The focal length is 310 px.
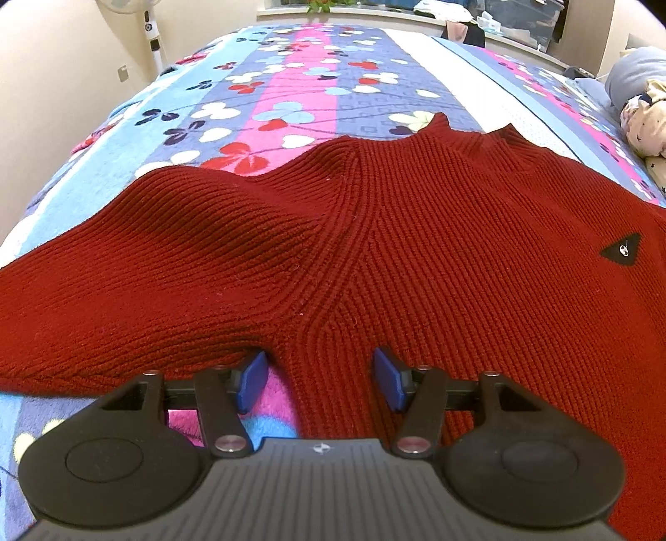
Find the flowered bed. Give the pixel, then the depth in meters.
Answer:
[291,83], 0.425 meters

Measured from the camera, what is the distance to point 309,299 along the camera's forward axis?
0.548 feet

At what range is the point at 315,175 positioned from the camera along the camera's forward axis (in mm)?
233

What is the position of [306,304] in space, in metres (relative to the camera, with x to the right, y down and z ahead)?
(-0.009, 0.014, 0.165)

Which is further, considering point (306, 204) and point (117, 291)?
point (306, 204)

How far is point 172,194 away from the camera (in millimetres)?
188

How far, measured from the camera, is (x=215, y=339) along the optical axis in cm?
15.0

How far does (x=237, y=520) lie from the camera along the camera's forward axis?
38 millimetres

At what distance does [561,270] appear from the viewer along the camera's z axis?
17.7 centimetres

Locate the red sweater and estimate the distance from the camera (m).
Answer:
(374,258), 0.183 m

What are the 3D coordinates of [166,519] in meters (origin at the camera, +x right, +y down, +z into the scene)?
(-0.027, 0.041, 0.035)

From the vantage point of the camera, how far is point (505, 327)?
0.154 meters

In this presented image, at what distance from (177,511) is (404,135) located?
0.367 metres

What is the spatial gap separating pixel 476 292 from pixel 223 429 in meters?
0.157

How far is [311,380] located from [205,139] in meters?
0.297

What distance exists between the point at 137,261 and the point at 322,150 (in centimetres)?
16.6

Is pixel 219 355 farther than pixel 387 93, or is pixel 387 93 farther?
pixel 387 93

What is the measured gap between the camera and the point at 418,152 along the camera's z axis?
246 millimetres

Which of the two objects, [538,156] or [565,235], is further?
[538,156]
